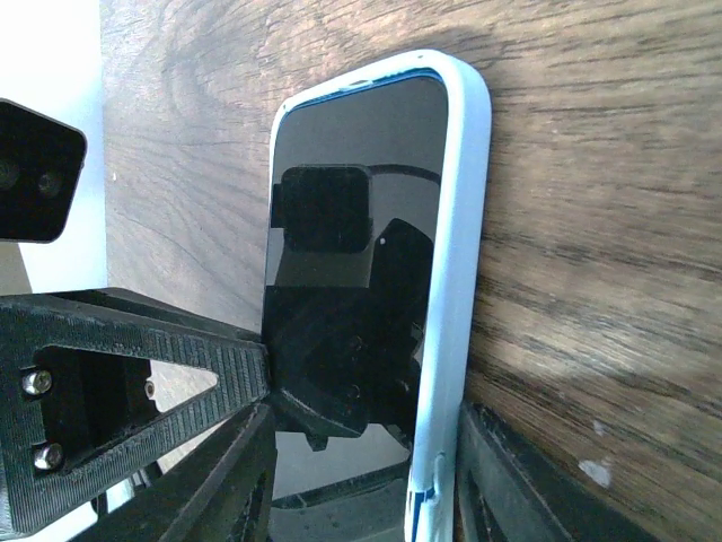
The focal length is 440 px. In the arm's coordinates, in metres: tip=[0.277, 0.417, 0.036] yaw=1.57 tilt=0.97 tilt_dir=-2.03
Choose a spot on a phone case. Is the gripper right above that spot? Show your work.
Phone case: pixel (430, 503)
Where the gripper would land: (390, 422)
Error right in the image ≈ 0.013 m
Error up in the image ≈ -0.013 m
Image right, in the arm's axes = (cos(yaw), sin(yaw)) = (cos(1.57), sin(1.57)) = (0.001, 1.000)
Image up, in the arm's axes = (-sin(yaw), cos(yaw)) = (-1.000, 0.001)
Move = error right × image right + error up × image up = 0.013 × (0.001, 1.000) + (-0.013) × (-1.000, 0.001) = (0.013, 0.013) m
New position = tip + move = (0.277, 0.417) + (0.013, 0.013) = (0.290, 0.430) m
Length of the move = √(0.013² + 0.013²) = 0.018 m
Lined up (within 0.02 m)? 0.018 < 0.02, so yes
